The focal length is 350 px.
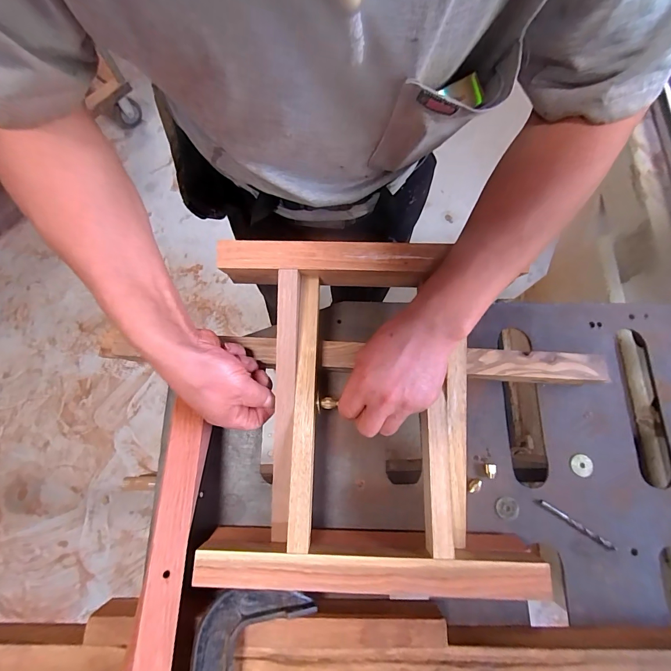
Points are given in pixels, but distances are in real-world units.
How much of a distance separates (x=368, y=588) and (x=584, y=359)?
1.108 feet

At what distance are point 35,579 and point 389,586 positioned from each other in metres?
1.302

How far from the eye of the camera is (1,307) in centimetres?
131.5

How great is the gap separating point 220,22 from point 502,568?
46.1 centimetres

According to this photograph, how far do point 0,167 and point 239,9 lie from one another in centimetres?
22.6

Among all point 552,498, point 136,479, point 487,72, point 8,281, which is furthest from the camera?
point 8,281

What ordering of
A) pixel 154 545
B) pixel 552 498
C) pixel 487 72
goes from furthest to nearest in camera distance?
pixel 552 498 → pixel 154 545 → pixel 487 72

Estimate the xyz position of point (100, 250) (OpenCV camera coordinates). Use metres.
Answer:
(-0.194, -0.070, 0.288)

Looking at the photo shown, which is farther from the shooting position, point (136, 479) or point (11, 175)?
point (136, 479)

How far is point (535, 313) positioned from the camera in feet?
1.496

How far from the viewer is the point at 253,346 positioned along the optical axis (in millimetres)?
411

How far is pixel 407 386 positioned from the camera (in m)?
0.314

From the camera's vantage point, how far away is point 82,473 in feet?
3.806

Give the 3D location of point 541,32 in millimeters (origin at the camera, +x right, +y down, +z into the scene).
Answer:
(136, -201, 231)

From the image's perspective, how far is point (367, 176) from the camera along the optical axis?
36.2 centimetres

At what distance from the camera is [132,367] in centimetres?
125.6

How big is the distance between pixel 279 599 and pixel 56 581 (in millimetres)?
1172

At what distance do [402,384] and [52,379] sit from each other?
1.426 metres

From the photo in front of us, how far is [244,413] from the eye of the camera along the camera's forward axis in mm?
356

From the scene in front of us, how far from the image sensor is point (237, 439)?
0.419 m

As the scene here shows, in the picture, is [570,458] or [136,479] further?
[136,479]

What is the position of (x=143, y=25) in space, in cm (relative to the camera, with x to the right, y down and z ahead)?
(-11.4, -18.4, 20.7)
